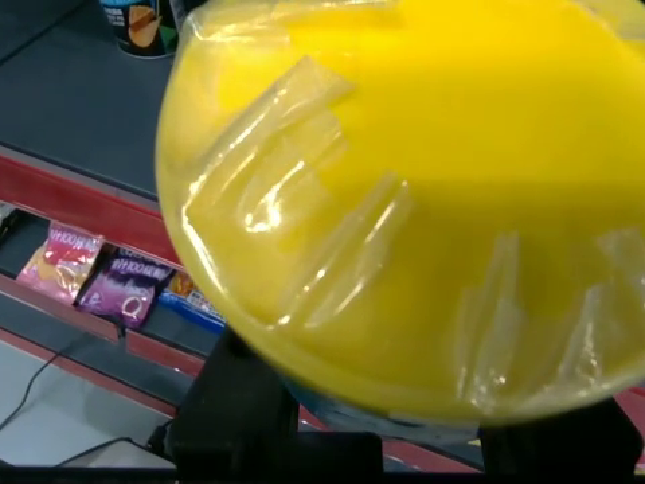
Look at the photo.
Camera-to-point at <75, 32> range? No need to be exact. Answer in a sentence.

The estimated depth of the point at <75, 32> from the camera is 418 mm.

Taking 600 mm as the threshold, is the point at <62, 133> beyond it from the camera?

no

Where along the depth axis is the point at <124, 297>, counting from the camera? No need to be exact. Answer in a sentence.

The camera is separated from the point at <124, 297> by 703 mm.

